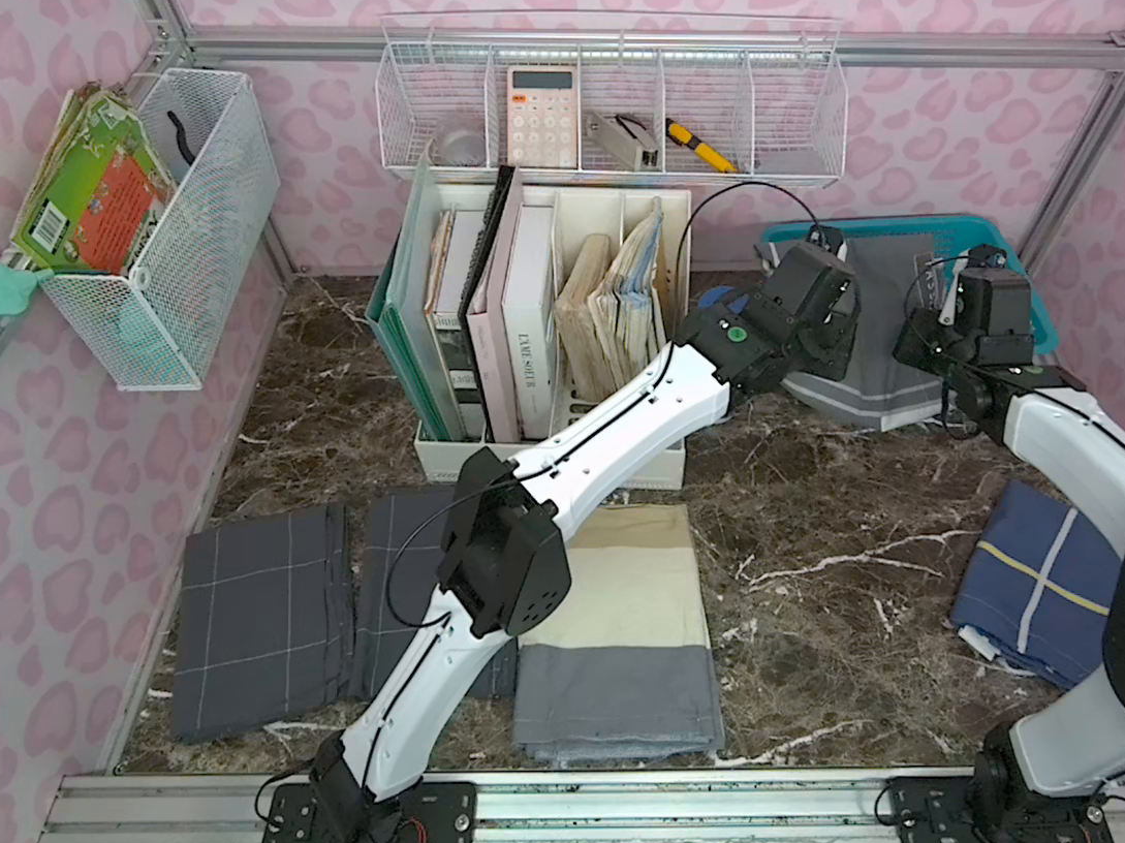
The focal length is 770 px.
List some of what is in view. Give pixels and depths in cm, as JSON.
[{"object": "cream and grey folded pillowcase", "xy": [624, 670], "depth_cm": 83.0}, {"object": "yellow utility knife", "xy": [707, 152], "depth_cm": 99.7}, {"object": "green red booklet", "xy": [101, 186], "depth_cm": 74.8}, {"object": "white file organizer", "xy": [555, 297], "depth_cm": 93.3}, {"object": "clear tape roll", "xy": [465, 150], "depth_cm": 100.0}, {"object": "grey stapler", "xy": [621, 132], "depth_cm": 100.9}]
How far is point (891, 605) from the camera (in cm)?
88.7
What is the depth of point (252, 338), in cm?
118.8
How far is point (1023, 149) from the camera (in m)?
1.114
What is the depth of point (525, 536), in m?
0.532
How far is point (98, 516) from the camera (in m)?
0.845
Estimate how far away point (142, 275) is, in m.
0.702
